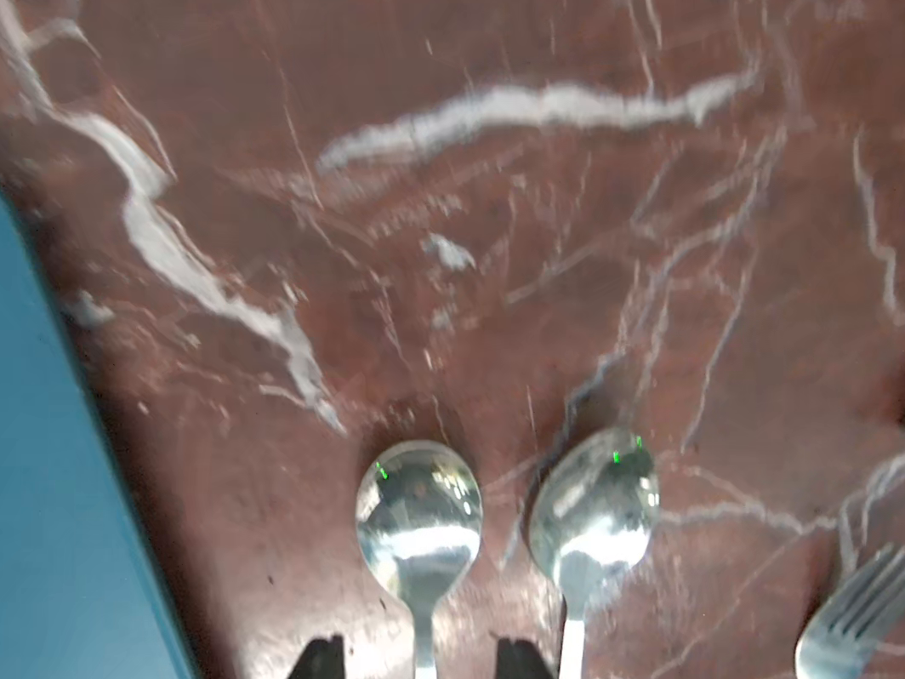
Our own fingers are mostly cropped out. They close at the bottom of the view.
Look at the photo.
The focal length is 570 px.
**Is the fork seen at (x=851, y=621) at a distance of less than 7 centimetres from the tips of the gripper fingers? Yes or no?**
no

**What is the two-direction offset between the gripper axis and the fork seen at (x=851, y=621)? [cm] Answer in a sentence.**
Shift 13.8 centimetres right and 6.8 centimetres down.

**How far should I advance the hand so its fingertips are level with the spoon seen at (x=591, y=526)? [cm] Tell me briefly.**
Close to 6.0 centimetres.

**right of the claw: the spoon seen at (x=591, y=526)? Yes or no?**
yes

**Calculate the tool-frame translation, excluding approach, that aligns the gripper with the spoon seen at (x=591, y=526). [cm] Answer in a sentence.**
Go 4.8 centimetres right and 2.6 centimetres down.

